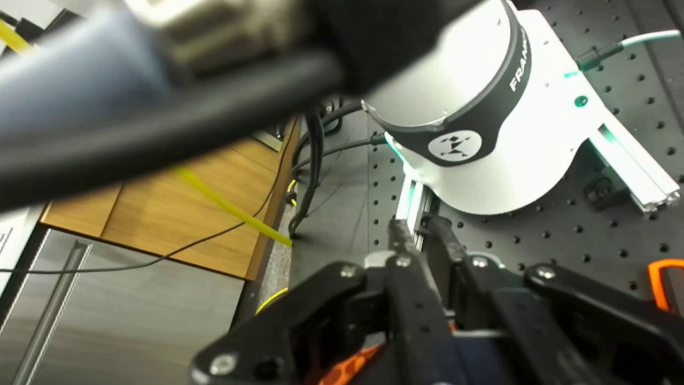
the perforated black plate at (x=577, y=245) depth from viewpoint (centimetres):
33.6
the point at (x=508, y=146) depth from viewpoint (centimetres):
29.1
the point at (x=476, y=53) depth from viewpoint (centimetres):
23.5
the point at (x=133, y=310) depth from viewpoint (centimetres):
126.6
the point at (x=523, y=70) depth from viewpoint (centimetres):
26.1
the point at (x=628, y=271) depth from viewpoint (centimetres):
30.8
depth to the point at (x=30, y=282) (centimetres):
105.8
